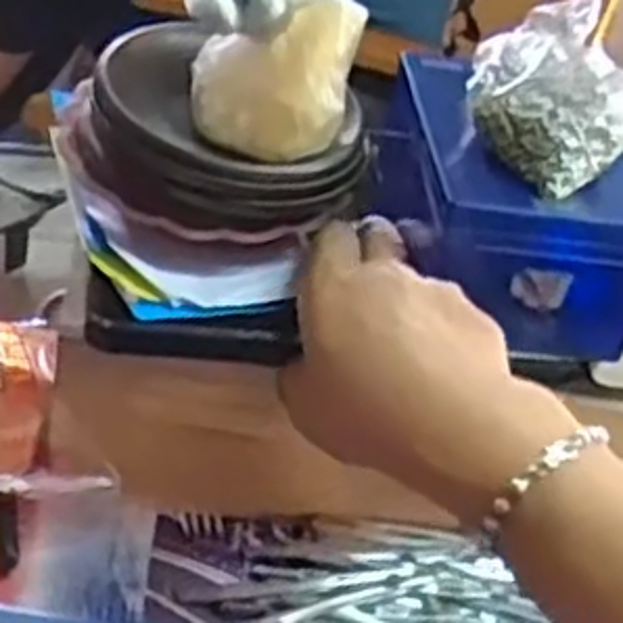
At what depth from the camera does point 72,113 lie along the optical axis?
529mm

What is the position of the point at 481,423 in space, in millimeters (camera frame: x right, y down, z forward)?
(53, 35, 391)

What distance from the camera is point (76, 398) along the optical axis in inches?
21.03

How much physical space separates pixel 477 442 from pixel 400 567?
18.5 centimetres

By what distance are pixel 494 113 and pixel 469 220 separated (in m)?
0.05

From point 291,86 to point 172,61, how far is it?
0.242 feet

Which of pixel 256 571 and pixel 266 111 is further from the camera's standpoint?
pixel 256 571

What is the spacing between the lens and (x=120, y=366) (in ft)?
1.72

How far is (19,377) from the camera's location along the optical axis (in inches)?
20.66

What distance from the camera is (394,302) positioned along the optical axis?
0.44 m

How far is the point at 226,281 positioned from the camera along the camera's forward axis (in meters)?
0.50

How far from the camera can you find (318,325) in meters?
0.44

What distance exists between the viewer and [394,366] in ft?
1.34

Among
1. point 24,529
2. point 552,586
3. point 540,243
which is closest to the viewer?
point 552,586

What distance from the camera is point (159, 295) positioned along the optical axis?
1.583 feet

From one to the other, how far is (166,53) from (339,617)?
0.26 m

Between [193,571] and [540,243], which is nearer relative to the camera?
[540,243]

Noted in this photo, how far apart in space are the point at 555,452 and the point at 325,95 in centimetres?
18.0

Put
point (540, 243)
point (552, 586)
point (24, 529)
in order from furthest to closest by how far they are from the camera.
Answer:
point (24, 529)
point (540, 243)
point (552, 586)

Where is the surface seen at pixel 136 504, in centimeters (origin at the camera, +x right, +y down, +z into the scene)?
(-8.3, 9.2, 57.7)

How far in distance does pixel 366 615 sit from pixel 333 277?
6.57 inches

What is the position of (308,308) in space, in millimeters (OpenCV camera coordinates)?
(-1, -1, 457)

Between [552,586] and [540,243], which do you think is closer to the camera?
[552,586]
